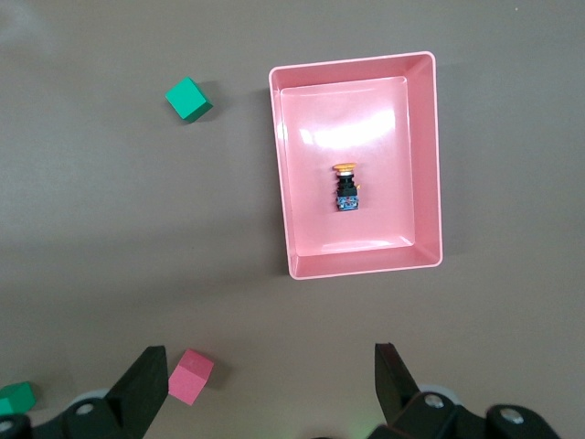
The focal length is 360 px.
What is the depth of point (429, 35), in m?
0.587
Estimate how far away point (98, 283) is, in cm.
67.0
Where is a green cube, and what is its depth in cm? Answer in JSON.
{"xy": [186, 96], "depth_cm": 56.5}
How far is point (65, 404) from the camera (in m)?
0.717
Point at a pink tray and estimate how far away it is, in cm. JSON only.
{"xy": [364, 112], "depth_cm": 60.8}
